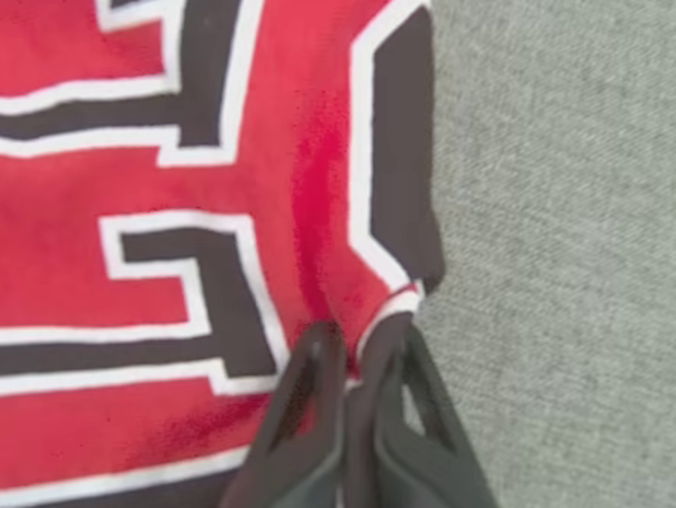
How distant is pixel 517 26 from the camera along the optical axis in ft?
0.497

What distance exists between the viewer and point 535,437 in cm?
13.3

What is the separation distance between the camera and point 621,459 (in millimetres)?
134

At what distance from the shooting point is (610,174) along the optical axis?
14.7 centimetres

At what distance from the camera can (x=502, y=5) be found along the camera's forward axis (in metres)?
0.152

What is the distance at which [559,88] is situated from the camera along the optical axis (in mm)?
150

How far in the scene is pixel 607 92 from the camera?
0.497 ft

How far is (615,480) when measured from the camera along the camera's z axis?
0.438ft
